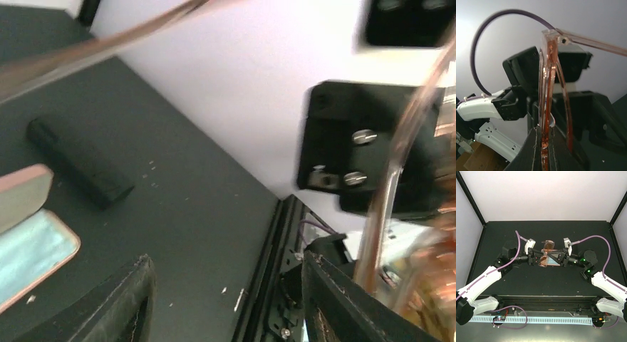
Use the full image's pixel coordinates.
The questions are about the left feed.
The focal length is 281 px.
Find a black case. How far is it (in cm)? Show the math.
Location: (78, 162)
Edge pixels: (33, 120), (121, 199)
Apparent span = √((121 − 33)² + (199 − 120)²) = 118 px
True span ≈ 16.5 cm
Depth = focal length × true span / apparent span = 281 × 16.5 / 118 = 39.3 cm
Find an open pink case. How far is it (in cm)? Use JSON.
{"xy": [29, 228], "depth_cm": 31.4}
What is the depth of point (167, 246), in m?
0.43
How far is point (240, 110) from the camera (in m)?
0.72
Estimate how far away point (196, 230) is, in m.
0.48
